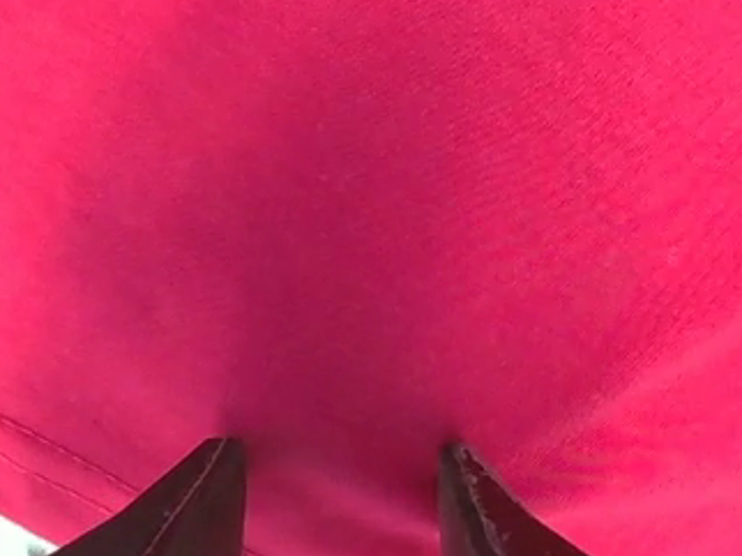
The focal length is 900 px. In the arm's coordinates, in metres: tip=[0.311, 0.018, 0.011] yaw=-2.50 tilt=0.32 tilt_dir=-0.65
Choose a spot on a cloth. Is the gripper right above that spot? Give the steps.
Cloth: at (611, 116)
Where the gripper would land: (340, 447)
Error right in the picture: about 0.037 m
Error up in the picture: about 0.058 m
Picture right, in the arm's axes = (cos(yaw), sin(yaw)) = (cos(-2.50), sin(-2.50)) = (-0.801, -0.598)
Picture up, in the arm's axes = (-sin(yaw), cos(yaw)) = (0.598, -0.801)
Move = error right * picture right + error up * picture up = 0.037 * (-0.801, -0.598) + 0.058 * (0.598, -0.801) = (0.005, -0.069) m
New position = tip + move = (0.311, 0.018) + (0.005, -0.069) = (0.316, -0.051) m
Distance to move = sqrt(0.005^2 + (-0.069)^2) = 0.069 m
Lined up (within 0.02 m)? 0.069 >= 0.02, so no
